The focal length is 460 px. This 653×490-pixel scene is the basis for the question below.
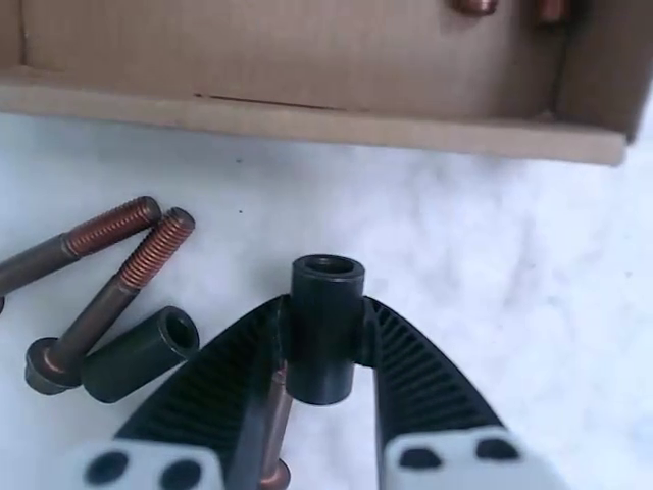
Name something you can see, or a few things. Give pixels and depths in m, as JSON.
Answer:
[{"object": "sleeve", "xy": [328, 352], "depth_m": 0.120}, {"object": "desk", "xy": [491, 255], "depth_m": 0.137}, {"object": "box", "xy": [306, 124], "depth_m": 0.090}]

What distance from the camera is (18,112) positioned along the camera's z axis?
0.312ft

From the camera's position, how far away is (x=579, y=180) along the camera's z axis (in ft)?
0.424

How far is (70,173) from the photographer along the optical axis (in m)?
0.143

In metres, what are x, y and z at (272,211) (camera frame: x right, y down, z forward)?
(-0.020, -0.010, 0.140)

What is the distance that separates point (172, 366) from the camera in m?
0.145

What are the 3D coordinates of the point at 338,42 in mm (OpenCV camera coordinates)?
(0, -54, 124)

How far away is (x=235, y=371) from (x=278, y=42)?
0.086 m

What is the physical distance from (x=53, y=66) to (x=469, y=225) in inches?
5.06

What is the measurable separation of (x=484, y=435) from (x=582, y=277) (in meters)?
0.077

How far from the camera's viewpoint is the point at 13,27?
12.7 cm

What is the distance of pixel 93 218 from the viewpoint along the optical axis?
0.467 feet

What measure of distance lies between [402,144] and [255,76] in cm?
5.8

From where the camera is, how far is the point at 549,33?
0.119 m

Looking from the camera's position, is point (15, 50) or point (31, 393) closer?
point (15, 50)

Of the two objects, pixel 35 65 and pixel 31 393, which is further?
pixel 31 393

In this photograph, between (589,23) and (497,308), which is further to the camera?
(497,308)

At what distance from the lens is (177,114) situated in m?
0.092
